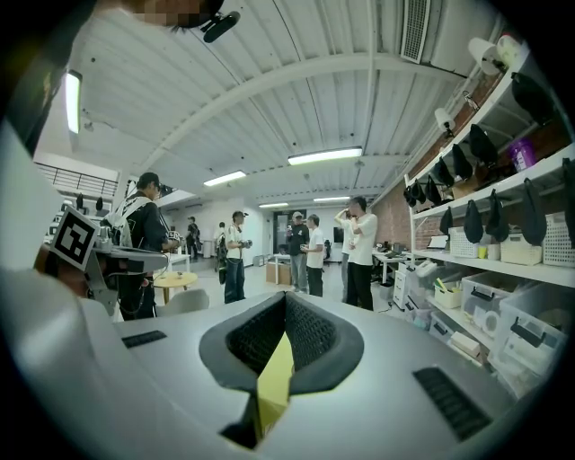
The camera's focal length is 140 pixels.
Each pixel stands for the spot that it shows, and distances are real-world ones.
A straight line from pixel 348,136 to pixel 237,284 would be 2.96 m long.
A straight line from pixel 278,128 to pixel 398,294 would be 3.18 m long.
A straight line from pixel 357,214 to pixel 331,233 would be 3.55 m long.
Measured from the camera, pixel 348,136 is 1.85 m away.
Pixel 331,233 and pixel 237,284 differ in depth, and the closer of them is pixel 237,284.
